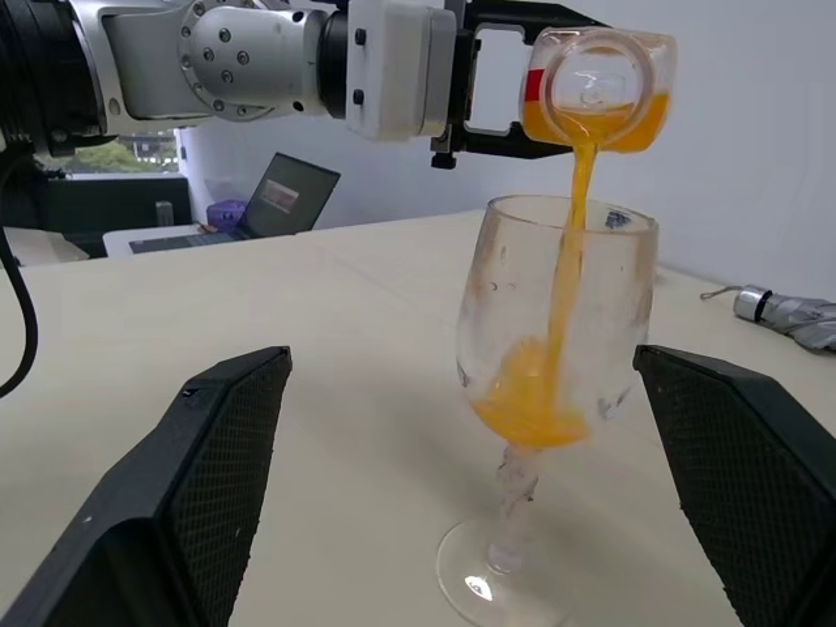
width of the bottle located at x=596, y=84 in scene (inches) ... 2.1
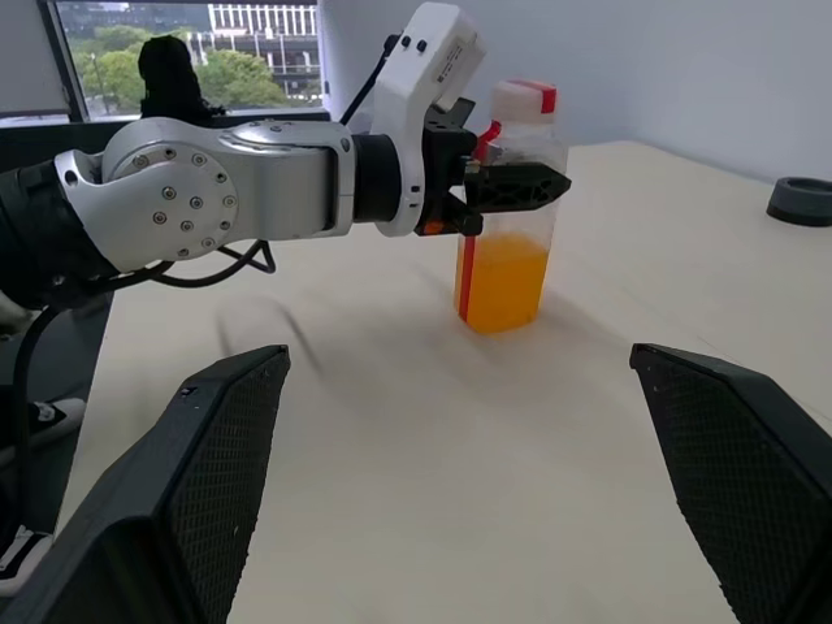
width of the cap located at x=518, y=100 in scene (inches) ... 0.9
